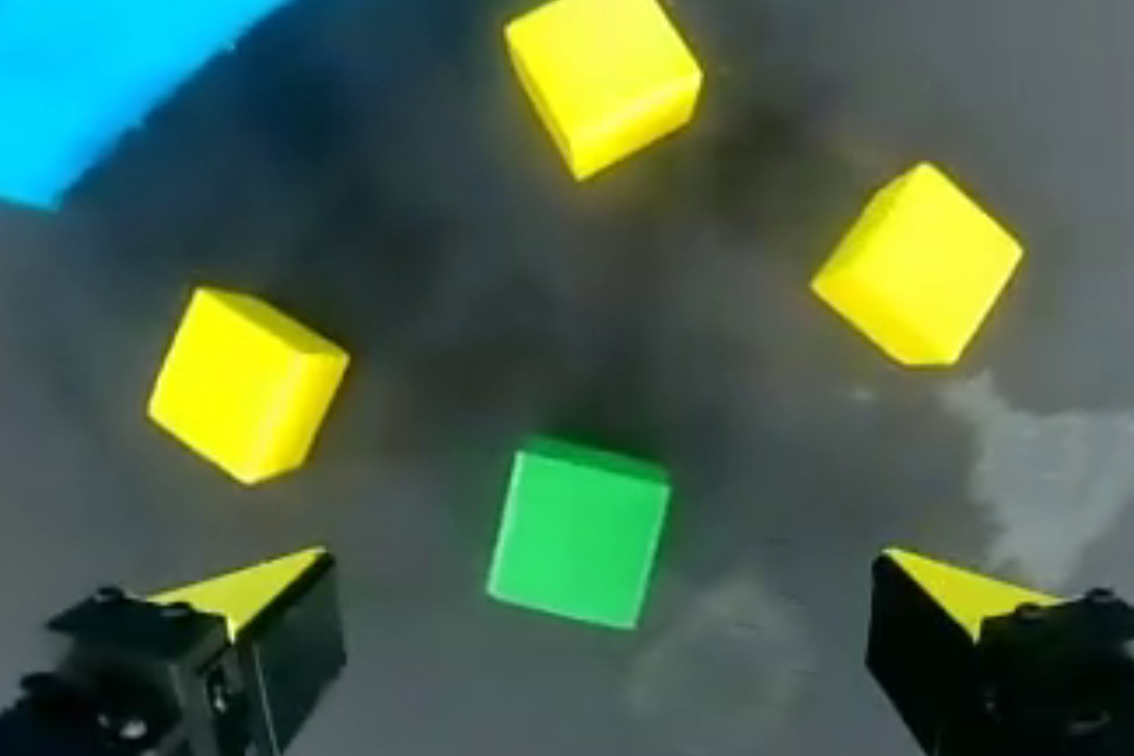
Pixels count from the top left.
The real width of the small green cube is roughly three centimetres.
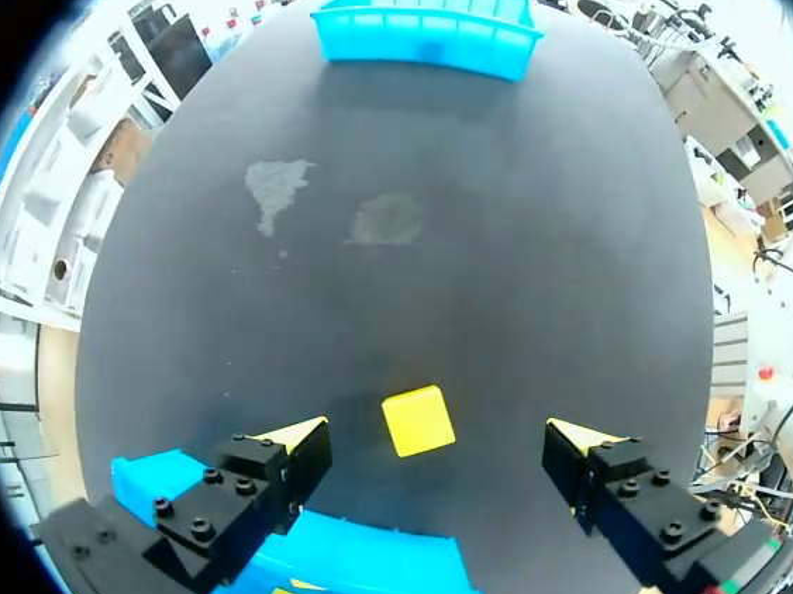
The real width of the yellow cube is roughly three centimetres.
